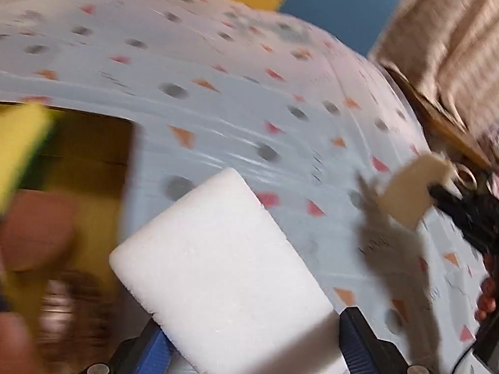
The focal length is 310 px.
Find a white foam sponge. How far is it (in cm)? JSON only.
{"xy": [224, 273], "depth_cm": 10.3}
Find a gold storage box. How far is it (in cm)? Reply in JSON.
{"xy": [93, 159], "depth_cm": 24.3}
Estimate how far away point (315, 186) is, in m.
0.376
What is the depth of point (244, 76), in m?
0.484
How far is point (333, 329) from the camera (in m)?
0.112
